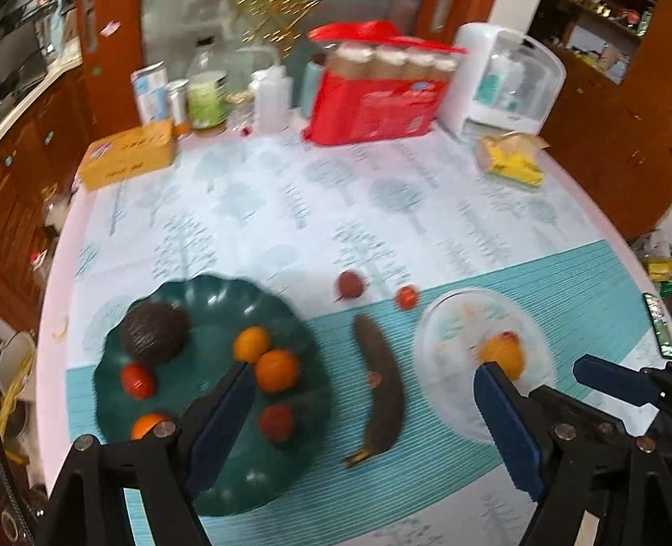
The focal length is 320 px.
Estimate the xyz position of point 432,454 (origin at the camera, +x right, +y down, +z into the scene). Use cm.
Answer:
(9.1, 17.5, 25.8)

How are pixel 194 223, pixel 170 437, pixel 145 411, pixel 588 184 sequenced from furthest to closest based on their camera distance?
1. pixel 588 184
2. pixel 194 223
3. pixel 145 411
4. pixel 170 437

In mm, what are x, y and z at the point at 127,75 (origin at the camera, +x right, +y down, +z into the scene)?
(-411, -380, 420)

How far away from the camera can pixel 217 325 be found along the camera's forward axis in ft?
1.01

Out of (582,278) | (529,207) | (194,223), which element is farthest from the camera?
(529,207)

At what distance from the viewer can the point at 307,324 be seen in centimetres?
30.0

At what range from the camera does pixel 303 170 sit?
484mm

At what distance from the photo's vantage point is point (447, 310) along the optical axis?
0.36 m

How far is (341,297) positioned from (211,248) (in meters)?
0.17

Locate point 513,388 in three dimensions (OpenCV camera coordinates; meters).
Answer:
(0.056, 0.037, 0.084)

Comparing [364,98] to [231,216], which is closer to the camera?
[231,216]

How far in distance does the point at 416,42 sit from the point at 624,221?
1864 mm

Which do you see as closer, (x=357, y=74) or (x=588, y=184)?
(x=357, y=74)

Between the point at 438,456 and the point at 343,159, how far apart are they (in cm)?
46.2

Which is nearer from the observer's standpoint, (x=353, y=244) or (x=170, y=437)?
(x=170, y=437)

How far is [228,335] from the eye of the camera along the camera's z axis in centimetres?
30.3

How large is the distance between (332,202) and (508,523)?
464 mm

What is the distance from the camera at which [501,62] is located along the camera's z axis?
0.53 m

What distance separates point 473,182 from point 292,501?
57.0 centimetres

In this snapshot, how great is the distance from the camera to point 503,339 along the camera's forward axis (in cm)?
29.6

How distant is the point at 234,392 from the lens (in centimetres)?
9.3

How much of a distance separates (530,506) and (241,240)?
465mm

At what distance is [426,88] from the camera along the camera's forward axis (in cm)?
48.8
